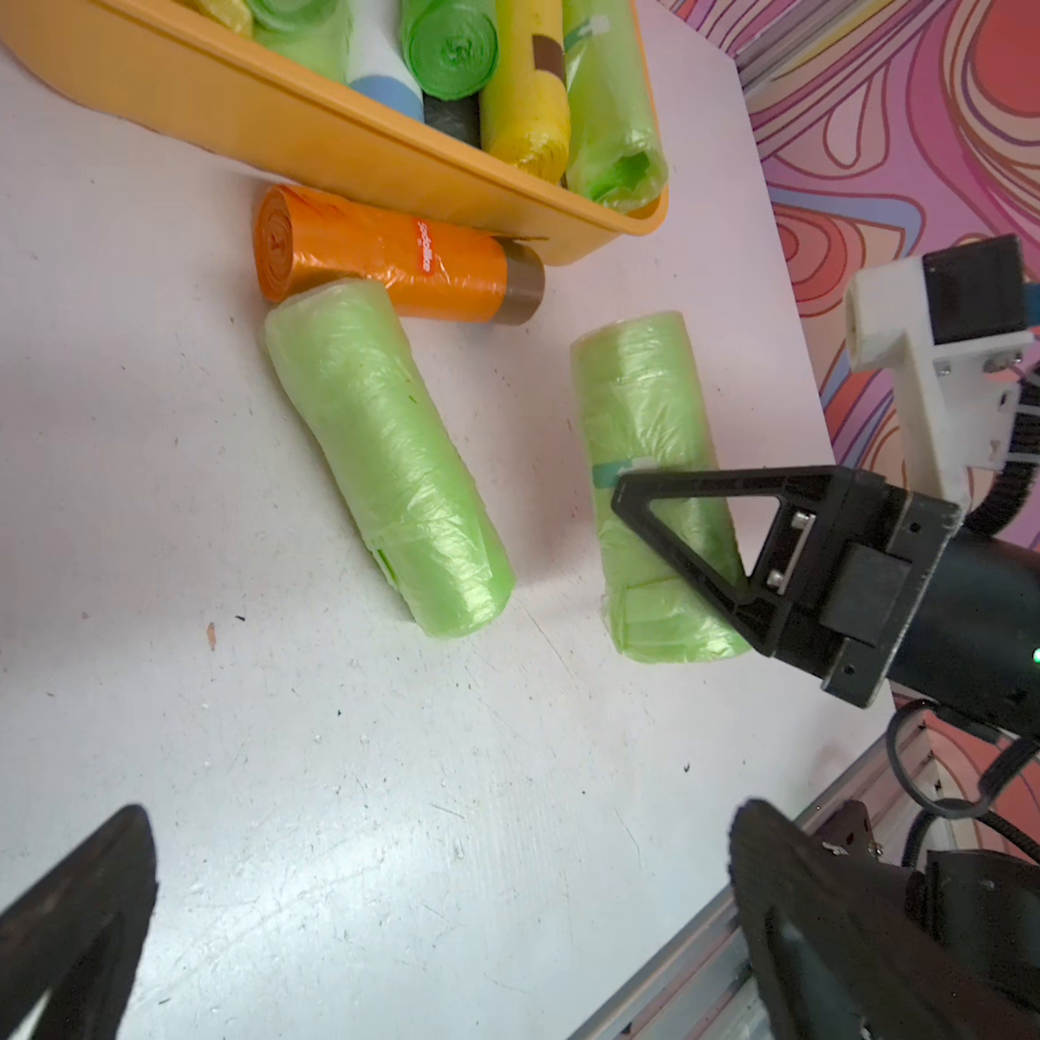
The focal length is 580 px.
If the slim yellow roll @ (523, 99) were nudged slightly to the left from the camera's view, would the slim yellow roll @ (523, 99) and the green roll @ (338, 344) end up closer together or further apart?
closer together
Is it true that the green roll @ (338, 344) is anywhere but the left half of the image?
no
Cropping slivers off the image's upper edge, which object is lost sooner, the green roll @ (338, 344) or the slim yellow roll @ (523, 99)?
the slim yellow roll
If the robot collected items in top-down order as shown in the photo, which of the green roll @ (338, 344) or the slim yellow roll @ (523, 99) would be collected later?
the green roll
